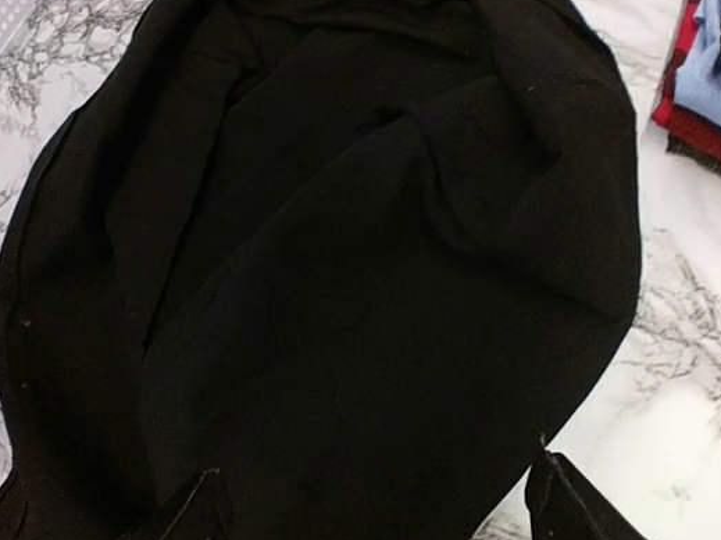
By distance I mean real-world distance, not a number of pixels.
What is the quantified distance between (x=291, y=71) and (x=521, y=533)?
0.26 meters

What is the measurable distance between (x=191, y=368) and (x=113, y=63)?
25.3 centimetres

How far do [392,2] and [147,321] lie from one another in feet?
0.71

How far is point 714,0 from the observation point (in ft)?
0.56

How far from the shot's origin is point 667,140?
216 mm

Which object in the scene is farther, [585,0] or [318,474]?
[585,0]

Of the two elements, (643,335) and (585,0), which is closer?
(643,335)

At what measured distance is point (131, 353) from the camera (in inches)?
8.84

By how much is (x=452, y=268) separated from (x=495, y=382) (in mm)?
52

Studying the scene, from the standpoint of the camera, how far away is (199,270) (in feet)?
0.76

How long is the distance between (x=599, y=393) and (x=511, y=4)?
19.6 centimetres

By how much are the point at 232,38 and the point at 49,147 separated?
132mm

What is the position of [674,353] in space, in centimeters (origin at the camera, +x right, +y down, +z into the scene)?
(14.8, 4.1, 19.1)

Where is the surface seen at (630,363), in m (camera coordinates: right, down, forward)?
(0.124, 0.044, 0.195)

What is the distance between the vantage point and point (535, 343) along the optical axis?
7.61 inches

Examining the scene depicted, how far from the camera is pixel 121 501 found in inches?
7.97

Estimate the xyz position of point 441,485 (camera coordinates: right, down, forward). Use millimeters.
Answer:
(34, 90, 186)

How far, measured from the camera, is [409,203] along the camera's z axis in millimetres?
200

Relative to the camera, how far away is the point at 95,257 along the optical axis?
236mm

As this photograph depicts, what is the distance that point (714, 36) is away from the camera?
6.43 inches

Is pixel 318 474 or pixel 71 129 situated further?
pixel 71 129
